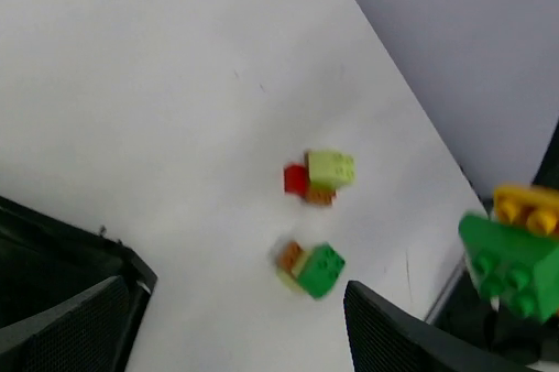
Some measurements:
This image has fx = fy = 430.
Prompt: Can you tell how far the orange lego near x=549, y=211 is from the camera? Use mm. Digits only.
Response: 171

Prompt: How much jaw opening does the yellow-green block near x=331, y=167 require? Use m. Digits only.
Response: 0.050

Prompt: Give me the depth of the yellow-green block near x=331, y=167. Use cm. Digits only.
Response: 45.8

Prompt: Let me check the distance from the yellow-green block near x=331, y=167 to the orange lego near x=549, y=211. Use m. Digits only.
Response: 0.296

